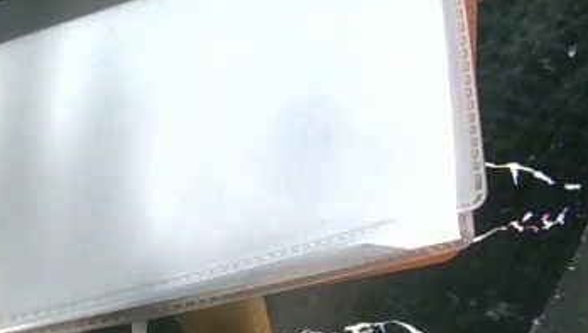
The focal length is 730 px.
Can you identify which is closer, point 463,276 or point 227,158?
point 227,158

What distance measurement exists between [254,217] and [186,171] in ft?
0.044

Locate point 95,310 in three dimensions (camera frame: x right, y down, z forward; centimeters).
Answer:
(-3.2, 2.3, 11.5)

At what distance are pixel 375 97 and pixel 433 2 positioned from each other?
0.016 m

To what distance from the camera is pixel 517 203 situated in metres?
0.157

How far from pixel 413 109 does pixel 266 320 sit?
0.177 ft

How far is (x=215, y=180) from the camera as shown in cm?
11.6

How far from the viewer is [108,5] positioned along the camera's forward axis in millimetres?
108

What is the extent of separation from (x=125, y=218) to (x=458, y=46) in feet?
0.192

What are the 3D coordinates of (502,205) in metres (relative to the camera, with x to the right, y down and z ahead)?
(0.040, 0.008, 0.156)

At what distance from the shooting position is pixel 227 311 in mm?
133

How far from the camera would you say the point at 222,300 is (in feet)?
0.395

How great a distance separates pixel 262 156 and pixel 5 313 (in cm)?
4.9

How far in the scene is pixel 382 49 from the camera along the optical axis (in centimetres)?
11.9

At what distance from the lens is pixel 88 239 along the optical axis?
0.113 metres

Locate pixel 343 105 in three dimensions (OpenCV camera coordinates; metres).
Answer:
(0.007, -0.009, 0.119)

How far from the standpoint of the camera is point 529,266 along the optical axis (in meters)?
0.164

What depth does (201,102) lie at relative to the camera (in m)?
0.114

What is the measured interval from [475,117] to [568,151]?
3.7cm
